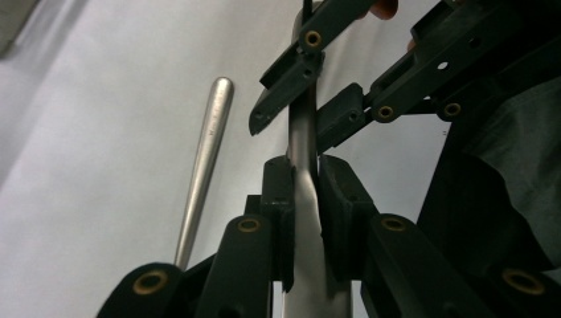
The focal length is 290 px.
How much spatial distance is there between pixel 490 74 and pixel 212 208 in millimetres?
147

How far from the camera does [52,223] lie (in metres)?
0.164

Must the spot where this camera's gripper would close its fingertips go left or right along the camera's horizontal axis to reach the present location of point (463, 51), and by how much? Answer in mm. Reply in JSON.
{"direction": "right", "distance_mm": 44}

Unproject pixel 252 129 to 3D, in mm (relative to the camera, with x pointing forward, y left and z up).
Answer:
(126, 12, 13)

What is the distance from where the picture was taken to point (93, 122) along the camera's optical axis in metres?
0.171

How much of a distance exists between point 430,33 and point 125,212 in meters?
0.175

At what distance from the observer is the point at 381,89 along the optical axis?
106 millimetres

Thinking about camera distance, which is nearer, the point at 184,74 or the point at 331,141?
the point at 331,141

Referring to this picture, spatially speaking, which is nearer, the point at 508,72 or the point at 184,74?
the point at 508,72

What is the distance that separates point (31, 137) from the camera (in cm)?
16.7

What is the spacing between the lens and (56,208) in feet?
0.540

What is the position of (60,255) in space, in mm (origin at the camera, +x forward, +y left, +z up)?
(162, 126, -54)

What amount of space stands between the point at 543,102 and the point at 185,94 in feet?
0.927

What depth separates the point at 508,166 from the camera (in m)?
0.228

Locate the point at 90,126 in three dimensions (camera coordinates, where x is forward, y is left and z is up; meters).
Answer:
(0.171, 0.114, 0.020)

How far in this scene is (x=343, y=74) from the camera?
0.190 meters

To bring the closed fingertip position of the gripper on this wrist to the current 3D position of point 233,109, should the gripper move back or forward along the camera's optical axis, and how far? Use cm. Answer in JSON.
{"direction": "forward", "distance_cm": 6.7}

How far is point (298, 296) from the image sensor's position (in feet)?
0.248

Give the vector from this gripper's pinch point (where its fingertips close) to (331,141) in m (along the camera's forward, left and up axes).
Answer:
(0.001, -0.011, 0.015)

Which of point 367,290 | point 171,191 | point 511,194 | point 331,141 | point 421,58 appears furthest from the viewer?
point 511,194

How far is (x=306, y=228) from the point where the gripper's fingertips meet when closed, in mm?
33

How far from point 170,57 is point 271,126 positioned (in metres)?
0.077

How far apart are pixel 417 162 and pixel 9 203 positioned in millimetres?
247

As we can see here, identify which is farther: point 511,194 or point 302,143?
point 511,194

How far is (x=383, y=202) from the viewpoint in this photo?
18.4 cm

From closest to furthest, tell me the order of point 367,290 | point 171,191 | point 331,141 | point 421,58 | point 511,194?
point 367,290
point 421,58
point 331,141
point 171,191
point 511,194
